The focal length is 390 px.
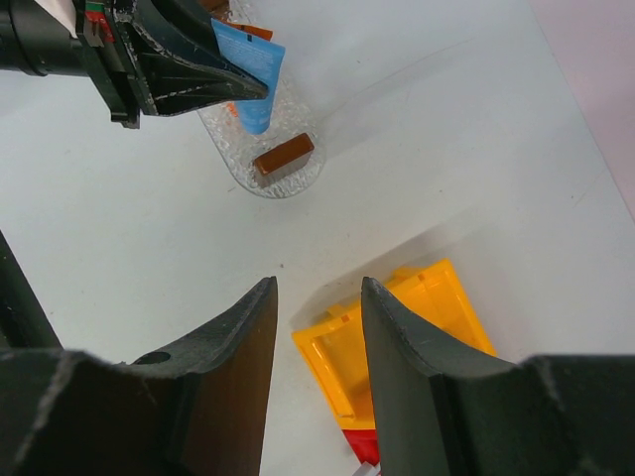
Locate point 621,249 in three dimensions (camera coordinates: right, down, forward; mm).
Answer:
(405, 12, 518)

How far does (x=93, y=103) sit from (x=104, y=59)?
260mm

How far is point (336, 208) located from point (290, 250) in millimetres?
74

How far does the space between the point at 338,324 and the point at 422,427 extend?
1.048 ft

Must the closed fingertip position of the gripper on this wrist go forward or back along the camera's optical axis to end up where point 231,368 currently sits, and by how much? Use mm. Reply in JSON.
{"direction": "back", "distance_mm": 77}

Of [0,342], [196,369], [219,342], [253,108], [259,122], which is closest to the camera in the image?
[196,369]

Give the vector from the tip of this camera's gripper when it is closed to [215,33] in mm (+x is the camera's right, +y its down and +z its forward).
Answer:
(-64, -144, 87)

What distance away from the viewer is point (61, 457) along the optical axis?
0.103ft

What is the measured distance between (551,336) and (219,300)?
0.42 m

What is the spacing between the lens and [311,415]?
0.45 meters

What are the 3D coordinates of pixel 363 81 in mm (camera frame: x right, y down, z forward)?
(51, -193, 472)

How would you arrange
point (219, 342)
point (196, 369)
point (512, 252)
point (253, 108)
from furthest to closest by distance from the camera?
point (512, 252) > point (253, 108) > point (219, 342) > point (196, 369)

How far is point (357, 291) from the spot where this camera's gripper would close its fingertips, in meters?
0.32

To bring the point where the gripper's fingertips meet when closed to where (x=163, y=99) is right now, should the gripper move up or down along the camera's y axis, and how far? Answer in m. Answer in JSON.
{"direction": "up", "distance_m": 0.111}

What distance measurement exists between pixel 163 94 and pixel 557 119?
0.49 m

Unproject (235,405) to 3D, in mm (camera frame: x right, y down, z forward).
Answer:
(-17, 32, 75)

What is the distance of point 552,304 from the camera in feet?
1.64

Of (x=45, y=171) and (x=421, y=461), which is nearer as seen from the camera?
(x=421, y=461)

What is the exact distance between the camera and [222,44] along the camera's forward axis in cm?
24.2

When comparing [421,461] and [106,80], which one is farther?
[106,80]

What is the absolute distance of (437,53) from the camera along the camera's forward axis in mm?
488

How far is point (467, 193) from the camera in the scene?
1.597ft

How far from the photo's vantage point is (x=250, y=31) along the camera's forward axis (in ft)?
0.95

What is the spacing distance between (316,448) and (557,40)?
60.0 centimetres

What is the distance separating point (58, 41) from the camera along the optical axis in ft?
0.67

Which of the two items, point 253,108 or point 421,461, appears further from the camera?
point 253,108

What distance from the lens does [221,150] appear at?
441mm
